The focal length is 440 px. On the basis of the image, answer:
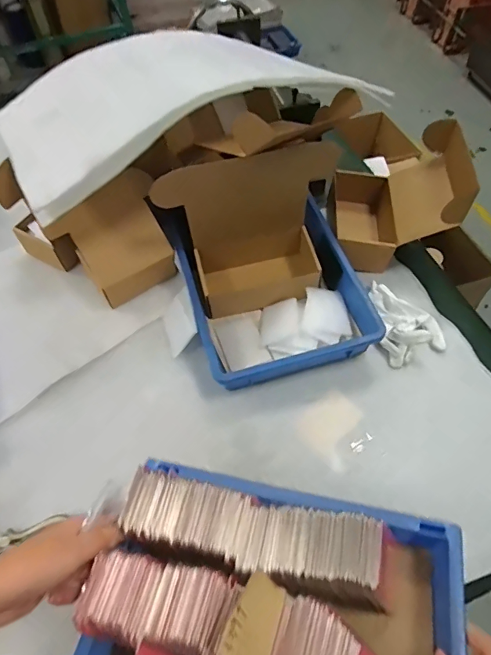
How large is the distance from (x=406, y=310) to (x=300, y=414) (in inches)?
9.19

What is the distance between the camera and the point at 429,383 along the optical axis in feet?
2.056

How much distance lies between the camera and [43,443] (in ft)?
1.922

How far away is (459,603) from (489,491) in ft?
0.667

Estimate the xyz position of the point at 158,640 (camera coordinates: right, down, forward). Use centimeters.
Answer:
(-6.6, 23.9, 33.5)

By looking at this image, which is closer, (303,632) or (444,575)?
(303,632)

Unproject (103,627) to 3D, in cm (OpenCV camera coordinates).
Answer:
(-11.0, 23.3, 34.1)

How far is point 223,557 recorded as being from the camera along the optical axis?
0.365 metres

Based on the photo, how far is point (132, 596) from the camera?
0.353m

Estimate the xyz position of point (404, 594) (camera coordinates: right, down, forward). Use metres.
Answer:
(0.148, 0.248, 0.408)

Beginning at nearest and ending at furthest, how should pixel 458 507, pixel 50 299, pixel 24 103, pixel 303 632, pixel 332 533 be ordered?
pixel 303 632, pixel 332 533, pixel 458 507, pixel 24 103, pixel 50 299

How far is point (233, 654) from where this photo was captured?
0.978ft

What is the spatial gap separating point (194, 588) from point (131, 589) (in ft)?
0.170

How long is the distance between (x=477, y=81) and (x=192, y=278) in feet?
7.593

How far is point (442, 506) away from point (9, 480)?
53.7 centimetres

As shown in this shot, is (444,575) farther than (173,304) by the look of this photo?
No

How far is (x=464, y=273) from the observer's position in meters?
1.082

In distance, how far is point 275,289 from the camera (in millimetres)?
673

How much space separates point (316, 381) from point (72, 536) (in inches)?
14.68

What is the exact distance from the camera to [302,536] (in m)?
0.370

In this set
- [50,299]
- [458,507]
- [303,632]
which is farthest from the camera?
[50,299]

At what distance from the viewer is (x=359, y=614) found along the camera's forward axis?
40.2 centimetres

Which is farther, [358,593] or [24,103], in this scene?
[24,103]
